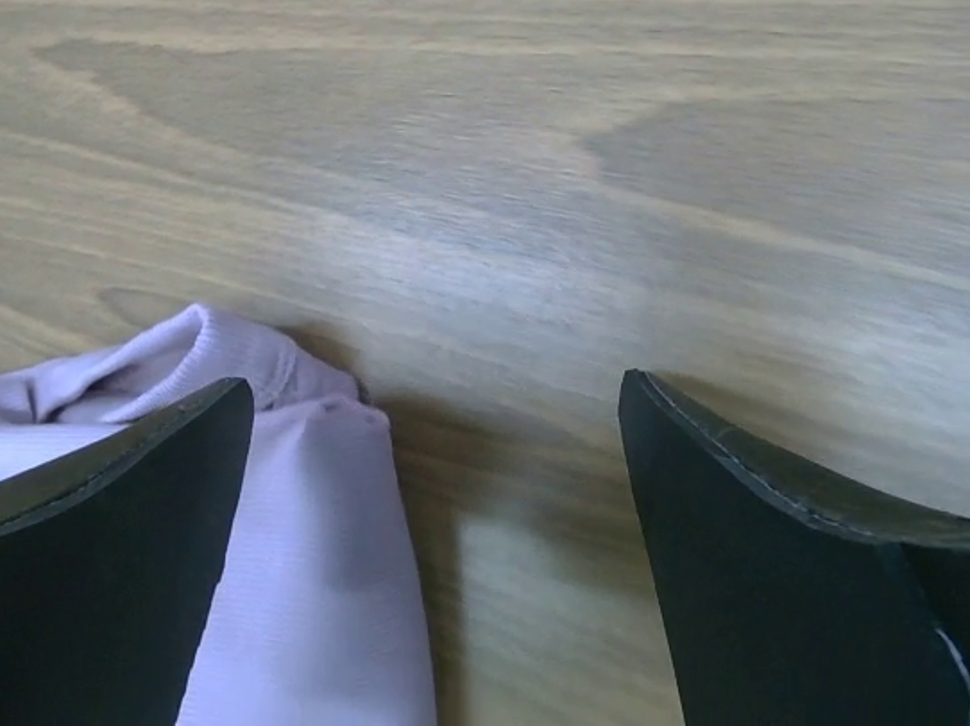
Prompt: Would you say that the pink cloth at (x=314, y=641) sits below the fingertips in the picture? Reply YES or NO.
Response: YES.

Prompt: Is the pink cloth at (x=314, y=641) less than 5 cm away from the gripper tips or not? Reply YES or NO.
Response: NO.

